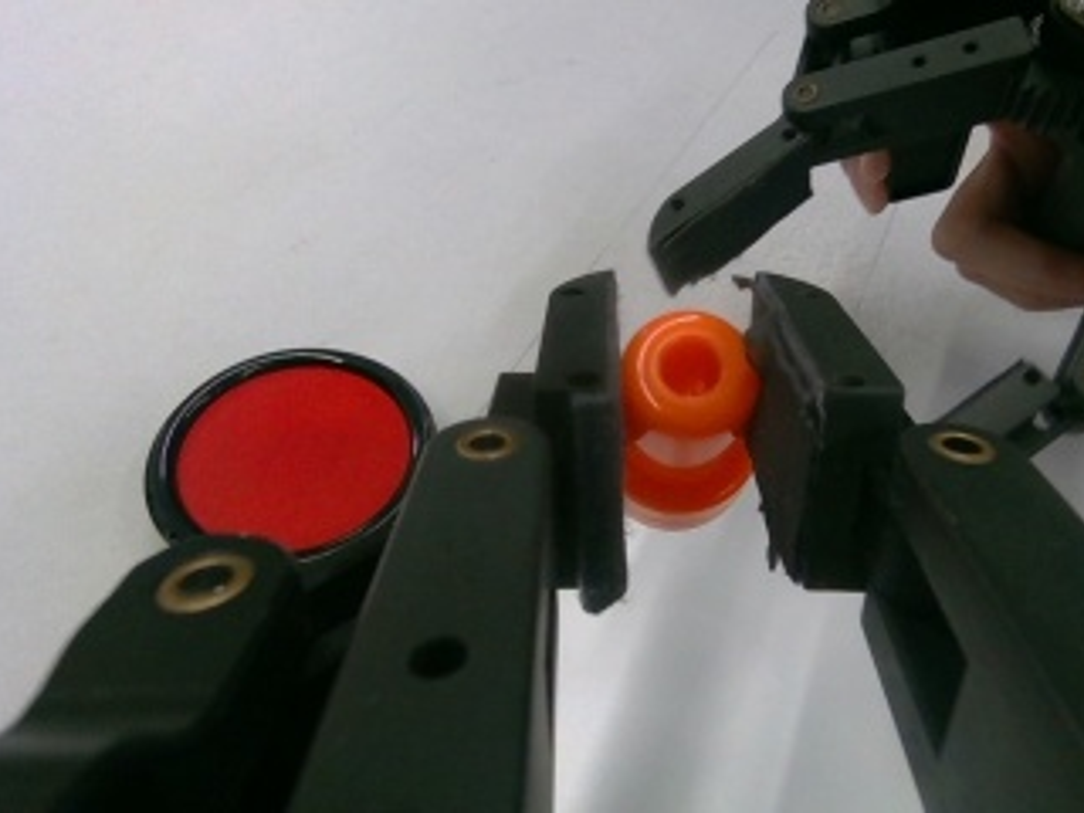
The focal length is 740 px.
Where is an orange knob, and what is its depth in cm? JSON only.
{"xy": [689, 381], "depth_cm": 10.8}
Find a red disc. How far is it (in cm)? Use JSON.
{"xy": [296, 448], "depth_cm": 18.6}
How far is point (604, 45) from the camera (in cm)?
35.4
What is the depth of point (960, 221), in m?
0.207
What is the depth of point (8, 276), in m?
0.217
